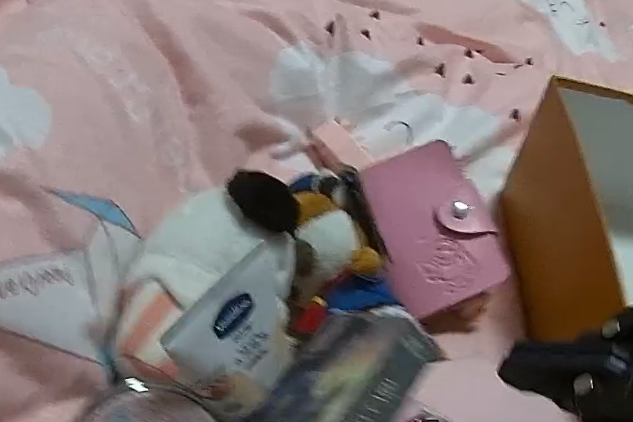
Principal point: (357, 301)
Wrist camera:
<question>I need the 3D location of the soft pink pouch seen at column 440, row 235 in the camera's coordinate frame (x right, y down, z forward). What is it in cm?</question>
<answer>(5.3, -3.6, 35.6)</answer>
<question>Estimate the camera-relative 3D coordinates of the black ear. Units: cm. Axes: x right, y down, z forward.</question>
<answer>(-4.0, -4.2, 26.5)</answer>
